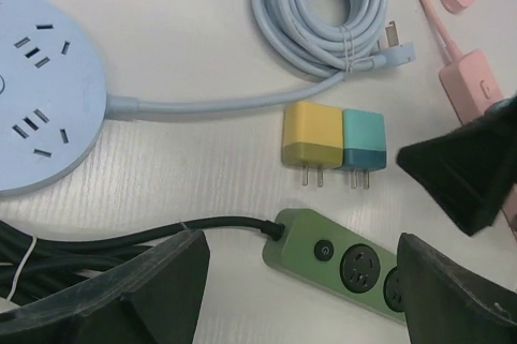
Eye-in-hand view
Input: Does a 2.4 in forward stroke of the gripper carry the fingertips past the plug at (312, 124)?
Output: No.
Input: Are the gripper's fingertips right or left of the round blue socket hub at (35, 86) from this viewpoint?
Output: right
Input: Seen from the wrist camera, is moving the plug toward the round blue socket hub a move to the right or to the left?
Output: left
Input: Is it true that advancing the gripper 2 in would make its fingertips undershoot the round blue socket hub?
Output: Yes.
